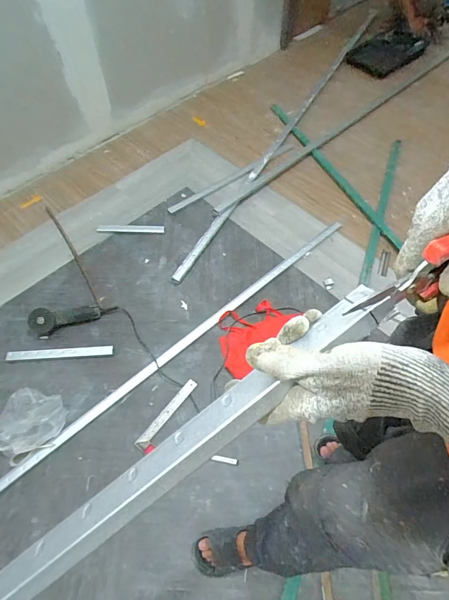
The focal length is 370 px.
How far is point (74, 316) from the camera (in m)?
1.545
